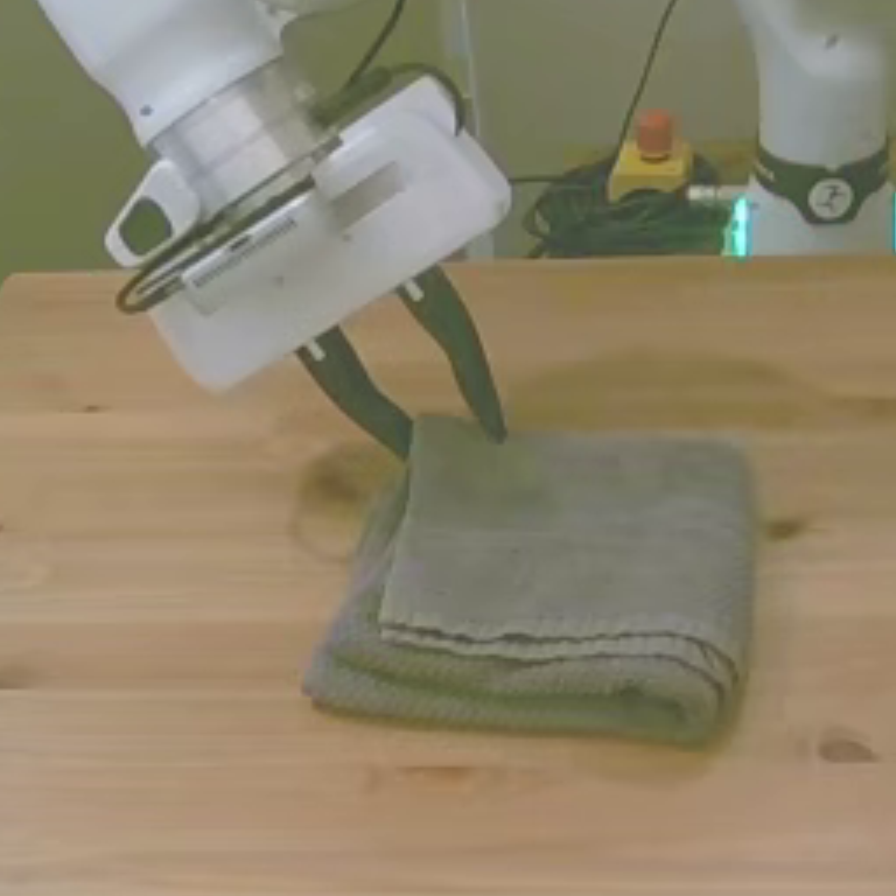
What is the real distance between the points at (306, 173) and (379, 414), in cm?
13.6
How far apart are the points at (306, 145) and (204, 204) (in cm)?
5.7
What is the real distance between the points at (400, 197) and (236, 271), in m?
0.100
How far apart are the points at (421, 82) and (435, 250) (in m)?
0.083
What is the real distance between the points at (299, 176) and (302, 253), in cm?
4.1
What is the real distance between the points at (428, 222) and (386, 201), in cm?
2.3
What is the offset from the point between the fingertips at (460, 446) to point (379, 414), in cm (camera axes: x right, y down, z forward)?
-4.2, -1.8, -1.1
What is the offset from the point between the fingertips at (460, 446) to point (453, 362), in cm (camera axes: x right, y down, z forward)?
0.0, -4.6, -3.1
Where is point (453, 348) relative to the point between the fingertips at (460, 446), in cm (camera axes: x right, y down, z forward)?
0.0, -5.3, -3.4
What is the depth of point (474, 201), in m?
0.678
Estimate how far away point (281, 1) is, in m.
0.670
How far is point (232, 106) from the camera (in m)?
0.655
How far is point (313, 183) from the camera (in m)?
0.685
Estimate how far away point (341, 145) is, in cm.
67.7
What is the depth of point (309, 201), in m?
0.689
